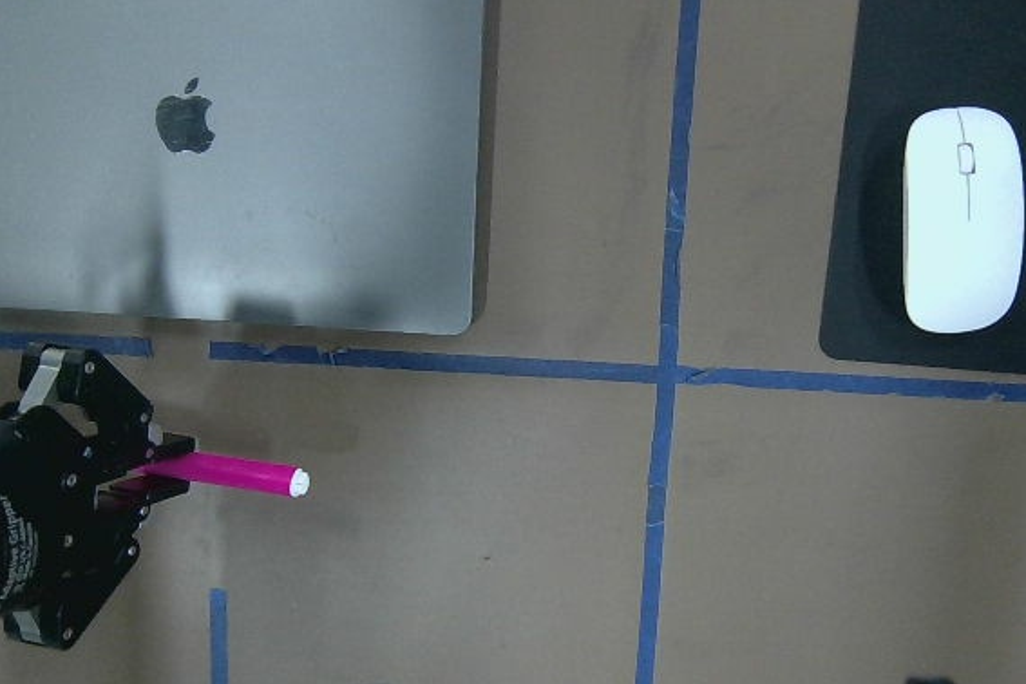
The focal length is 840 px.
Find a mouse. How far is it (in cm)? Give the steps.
Pixel: (961, 154)
Endpoints: (963, 107), (963, 332)
Span in pixels = 332 - 107 = 225 px
Physical span ≈ 11.2 cm
Depth = focal length · physical span / span in pixels = 840 · 11.2 / 225 = 41.8 cm
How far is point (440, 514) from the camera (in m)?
0.470
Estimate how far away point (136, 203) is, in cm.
43.9
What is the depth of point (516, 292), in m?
0.450
